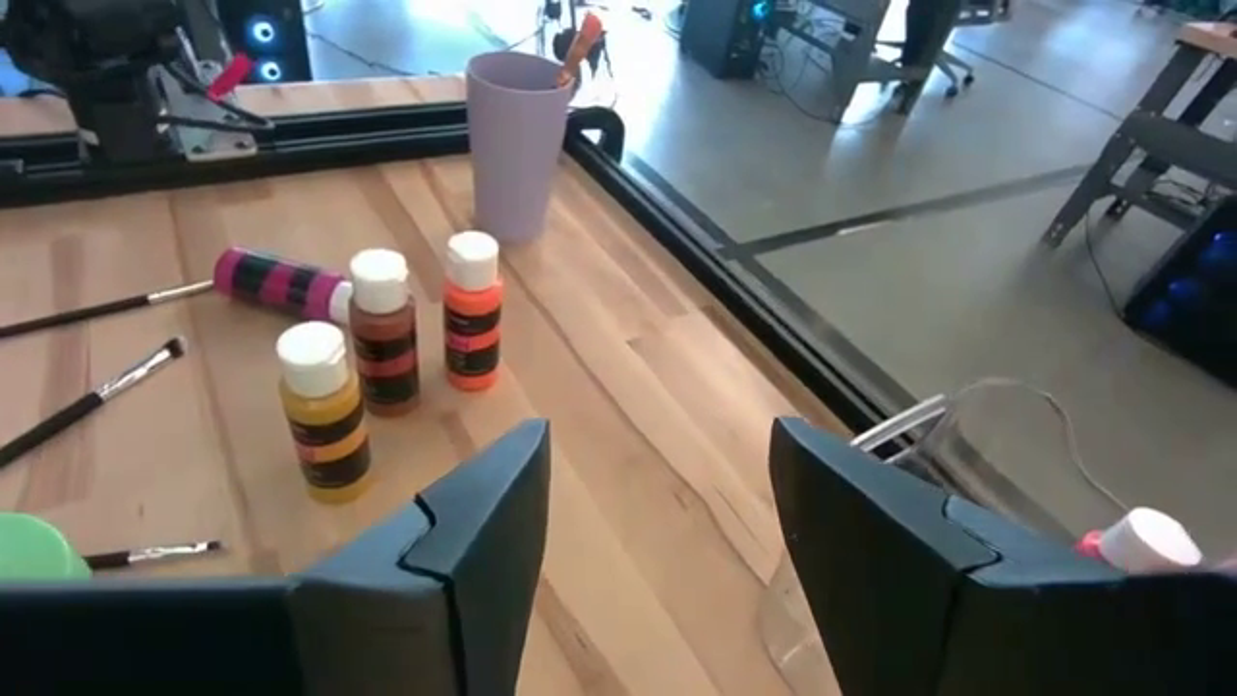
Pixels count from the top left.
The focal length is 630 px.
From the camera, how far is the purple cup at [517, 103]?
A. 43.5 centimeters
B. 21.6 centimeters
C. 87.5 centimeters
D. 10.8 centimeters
A

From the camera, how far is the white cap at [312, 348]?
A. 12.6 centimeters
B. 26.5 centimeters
B

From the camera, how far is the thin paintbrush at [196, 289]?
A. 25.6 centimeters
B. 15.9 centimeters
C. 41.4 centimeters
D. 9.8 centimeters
C

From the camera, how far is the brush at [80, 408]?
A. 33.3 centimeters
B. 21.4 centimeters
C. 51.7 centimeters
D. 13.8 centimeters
A

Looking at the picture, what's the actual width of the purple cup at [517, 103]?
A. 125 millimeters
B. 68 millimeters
B

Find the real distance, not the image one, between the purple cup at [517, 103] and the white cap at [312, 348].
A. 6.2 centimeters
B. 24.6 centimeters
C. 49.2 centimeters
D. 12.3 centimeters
B

